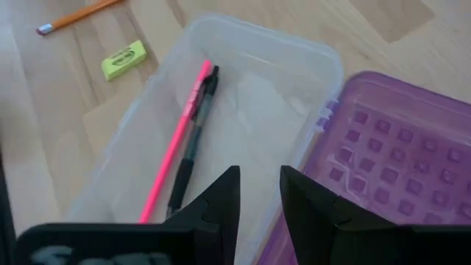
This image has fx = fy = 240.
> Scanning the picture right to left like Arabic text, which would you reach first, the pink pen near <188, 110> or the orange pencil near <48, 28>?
the pink pen
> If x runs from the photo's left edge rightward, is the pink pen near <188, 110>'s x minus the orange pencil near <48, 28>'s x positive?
yes
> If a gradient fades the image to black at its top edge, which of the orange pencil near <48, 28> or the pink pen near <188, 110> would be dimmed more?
the orange pencil
